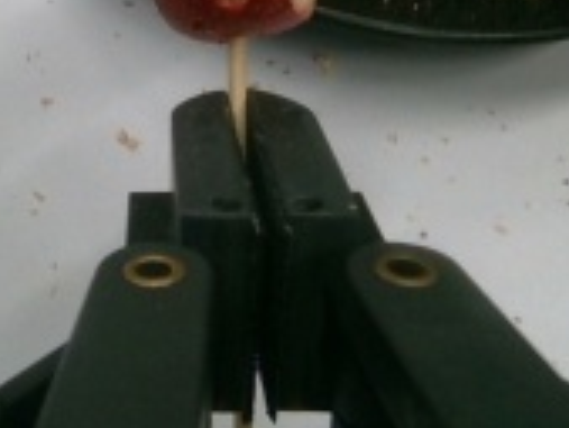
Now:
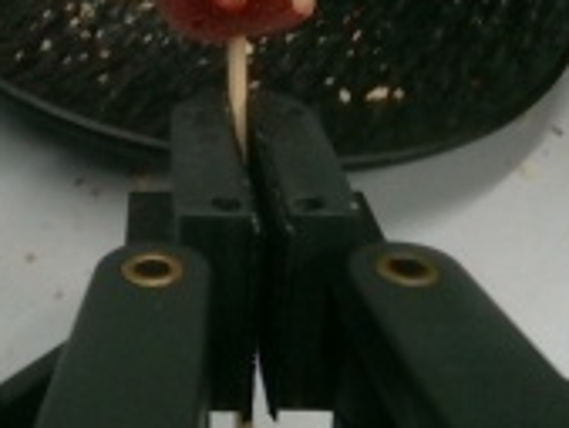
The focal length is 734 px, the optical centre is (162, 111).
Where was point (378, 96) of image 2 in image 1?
out of view
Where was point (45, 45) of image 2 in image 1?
out of view
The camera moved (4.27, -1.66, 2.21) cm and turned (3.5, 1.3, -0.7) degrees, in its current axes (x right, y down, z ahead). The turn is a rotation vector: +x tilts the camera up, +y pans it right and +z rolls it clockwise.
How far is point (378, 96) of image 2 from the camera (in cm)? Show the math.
Same point in image 1: out of view, so can't triangulate
Depth by eye ≈ 17.5 cm
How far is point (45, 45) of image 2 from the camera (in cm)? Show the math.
Same point in image 1: out of view, so can't triangulate
Depth by eye ≈ 17.3 cm
